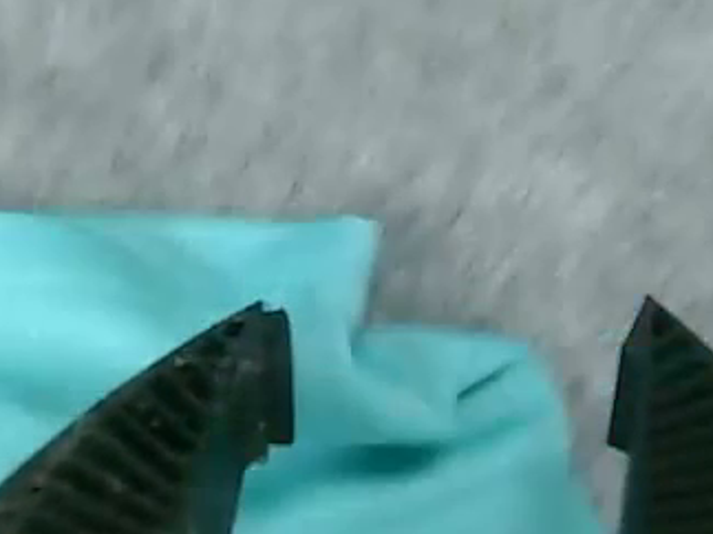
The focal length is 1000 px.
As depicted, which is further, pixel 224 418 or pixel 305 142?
pixel 305 142

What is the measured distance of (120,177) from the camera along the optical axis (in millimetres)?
153

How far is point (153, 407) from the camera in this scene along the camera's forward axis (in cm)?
11.2

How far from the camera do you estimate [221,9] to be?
0.502 ft

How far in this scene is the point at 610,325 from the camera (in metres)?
0.166

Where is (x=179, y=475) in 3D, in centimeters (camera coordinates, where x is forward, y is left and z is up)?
(10.2, 1.8, -2.1)

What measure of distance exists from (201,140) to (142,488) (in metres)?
0.068

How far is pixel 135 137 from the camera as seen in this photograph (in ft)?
0.502

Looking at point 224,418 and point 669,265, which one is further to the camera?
point 669,265

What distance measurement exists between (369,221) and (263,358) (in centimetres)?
3.9

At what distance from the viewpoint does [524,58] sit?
15.9cm

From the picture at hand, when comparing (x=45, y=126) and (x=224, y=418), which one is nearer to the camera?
(x=224, y=418)

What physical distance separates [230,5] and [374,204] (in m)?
0.038

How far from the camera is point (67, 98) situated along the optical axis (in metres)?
0.155

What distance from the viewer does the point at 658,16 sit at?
161 millimetres

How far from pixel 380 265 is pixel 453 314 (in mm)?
14

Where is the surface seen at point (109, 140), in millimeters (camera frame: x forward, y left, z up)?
(153, 38, 20)

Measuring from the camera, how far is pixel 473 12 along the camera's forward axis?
6.16 inches

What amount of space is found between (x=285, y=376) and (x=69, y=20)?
0.225ft

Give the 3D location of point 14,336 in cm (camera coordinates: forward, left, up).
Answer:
(14.4, 4.9, -1.0)

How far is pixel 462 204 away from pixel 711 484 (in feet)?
0.232
